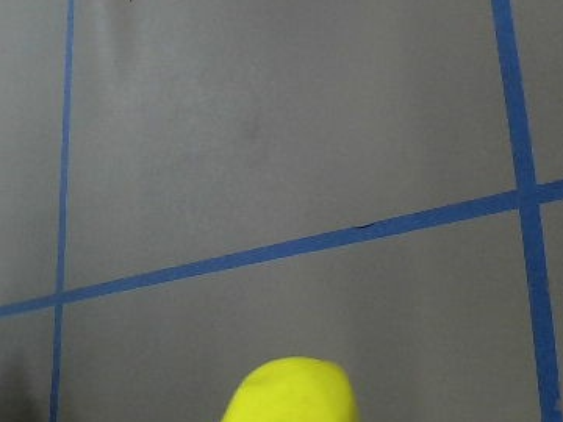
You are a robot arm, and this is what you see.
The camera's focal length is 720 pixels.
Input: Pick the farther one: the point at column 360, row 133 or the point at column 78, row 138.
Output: point at column 78, row 138
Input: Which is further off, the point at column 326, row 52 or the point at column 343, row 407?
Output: point at column 326, row 52
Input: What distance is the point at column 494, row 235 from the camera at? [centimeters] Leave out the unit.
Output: 37.6
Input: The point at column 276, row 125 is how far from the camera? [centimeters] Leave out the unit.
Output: 48.8
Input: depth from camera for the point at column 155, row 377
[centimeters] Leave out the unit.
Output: 51.2
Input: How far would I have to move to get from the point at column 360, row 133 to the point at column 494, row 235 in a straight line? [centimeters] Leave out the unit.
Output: 10.9
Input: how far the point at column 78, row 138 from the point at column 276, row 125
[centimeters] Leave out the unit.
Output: 22.7
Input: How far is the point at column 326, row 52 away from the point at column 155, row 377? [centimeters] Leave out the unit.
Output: 25.5
